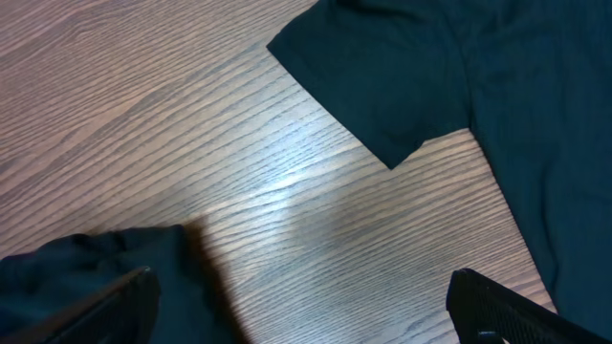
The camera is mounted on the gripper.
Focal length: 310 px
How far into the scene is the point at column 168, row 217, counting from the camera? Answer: about 28.7 cm
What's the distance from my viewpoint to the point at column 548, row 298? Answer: about 26.2 cm
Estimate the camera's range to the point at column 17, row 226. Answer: about 29.7 cm
